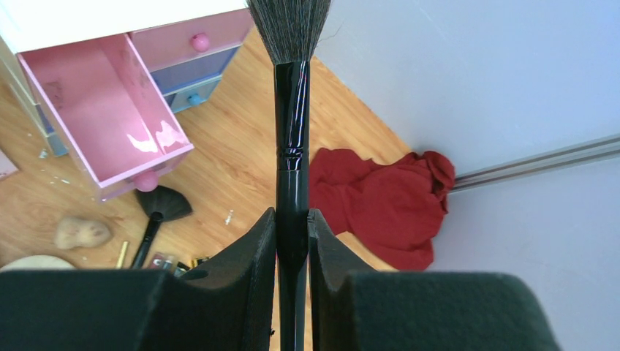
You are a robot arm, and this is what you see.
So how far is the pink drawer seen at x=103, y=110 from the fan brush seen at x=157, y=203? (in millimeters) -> That's roughly 180 millimeters.
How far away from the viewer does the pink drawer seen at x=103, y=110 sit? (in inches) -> Close to 11.5 inches.
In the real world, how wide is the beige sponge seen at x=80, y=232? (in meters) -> Around 0.035 meters, I'd say.
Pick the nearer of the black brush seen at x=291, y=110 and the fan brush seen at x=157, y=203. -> I'd say the black brush.
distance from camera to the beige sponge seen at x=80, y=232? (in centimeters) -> It's roughly 36.5 centimeters from the lens.
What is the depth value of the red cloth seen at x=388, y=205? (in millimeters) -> 681 millimeters from the camera.
